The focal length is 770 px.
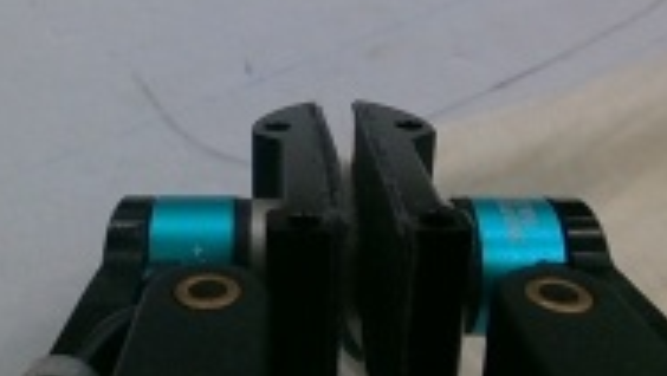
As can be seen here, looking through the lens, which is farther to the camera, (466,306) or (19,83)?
(19,83)

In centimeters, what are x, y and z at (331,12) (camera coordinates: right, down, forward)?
(-0.1, -4.1, 17.9)

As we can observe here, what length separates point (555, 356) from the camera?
67mm

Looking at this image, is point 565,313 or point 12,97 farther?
point 12,97

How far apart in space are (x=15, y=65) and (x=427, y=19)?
9.4 cm

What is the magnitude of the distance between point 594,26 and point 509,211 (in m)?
0.12

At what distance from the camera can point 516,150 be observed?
165 millimetres

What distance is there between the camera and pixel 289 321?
82 millimetres

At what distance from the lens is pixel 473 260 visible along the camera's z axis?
8.3 cm

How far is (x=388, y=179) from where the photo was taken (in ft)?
0.29

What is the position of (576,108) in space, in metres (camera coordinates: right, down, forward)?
(0.053, -0.018, 0.173)

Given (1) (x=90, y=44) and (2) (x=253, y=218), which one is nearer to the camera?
(2) (x=253, y=218)

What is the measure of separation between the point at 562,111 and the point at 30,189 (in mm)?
113

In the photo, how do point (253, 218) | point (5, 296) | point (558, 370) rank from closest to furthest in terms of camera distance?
point (558, 370)
point (253, 218)
point (5, 296)

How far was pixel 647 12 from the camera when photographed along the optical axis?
0.20m

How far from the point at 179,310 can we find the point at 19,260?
0.252 feet

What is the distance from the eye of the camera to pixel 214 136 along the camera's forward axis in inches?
6.09

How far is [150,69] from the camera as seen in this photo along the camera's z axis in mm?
162

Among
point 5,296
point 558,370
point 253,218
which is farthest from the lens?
point 5,296

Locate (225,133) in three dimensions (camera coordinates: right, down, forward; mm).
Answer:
(-22, -11, 156)

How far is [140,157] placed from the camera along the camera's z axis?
0.489 ft

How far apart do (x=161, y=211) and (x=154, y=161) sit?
66 millimetres

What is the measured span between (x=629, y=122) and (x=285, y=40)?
0.254 feet
